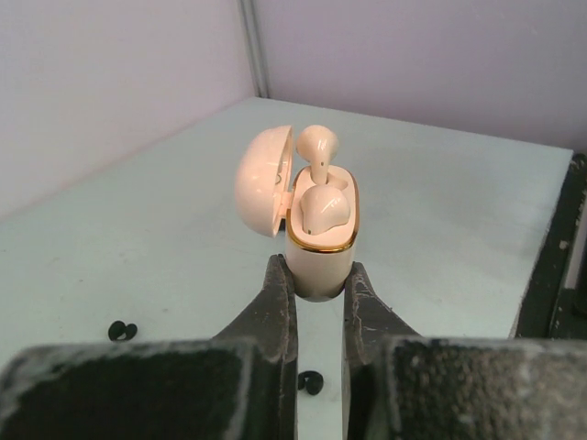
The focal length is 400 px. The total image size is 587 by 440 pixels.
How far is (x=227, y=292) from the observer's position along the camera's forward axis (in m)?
0.448

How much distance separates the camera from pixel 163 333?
0.415 meters

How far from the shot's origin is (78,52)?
66.5 centimetres

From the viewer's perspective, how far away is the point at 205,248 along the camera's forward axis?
52.0 cm

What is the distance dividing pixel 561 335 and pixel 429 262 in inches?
5.85

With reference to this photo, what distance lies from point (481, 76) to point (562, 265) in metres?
0.393

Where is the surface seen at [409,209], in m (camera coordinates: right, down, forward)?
(0.159, -0.014, 0.526)

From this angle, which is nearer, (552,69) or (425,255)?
(425,255)

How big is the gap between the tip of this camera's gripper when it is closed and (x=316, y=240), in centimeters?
3.7

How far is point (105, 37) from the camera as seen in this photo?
0.690 meters

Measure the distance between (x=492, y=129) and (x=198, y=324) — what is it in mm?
614

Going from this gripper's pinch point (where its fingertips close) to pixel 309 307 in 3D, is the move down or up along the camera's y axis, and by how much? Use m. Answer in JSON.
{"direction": "down", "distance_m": 0.074}

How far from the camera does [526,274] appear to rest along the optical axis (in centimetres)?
40.3

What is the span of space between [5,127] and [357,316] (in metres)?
0.706

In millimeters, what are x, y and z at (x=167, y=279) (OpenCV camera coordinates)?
(-147, 70, 482)

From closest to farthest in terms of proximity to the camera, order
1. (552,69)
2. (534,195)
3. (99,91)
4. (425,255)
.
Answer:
1. (425,255)
2. (534,195)
3. (552,69)
4. (99,91)

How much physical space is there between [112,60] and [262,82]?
0.364m

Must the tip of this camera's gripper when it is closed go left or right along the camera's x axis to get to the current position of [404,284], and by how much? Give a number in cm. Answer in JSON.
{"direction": "right", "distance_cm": 10.8}

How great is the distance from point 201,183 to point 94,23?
312 mm

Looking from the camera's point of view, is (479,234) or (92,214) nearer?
(479,234)

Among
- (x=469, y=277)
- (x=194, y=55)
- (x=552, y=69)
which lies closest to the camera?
(x=469, y=277)

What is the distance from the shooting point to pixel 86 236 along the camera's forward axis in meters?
0.580

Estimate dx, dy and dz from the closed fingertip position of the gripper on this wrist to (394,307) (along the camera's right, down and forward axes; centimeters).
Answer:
(9.2, 7.2, 24.7)

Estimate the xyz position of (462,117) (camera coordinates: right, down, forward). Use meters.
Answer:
(0.324, -0.196, 0.725)

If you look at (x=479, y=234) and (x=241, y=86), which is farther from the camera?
(x=241, y=86)

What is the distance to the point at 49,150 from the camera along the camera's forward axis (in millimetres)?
678

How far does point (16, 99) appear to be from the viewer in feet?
2.039
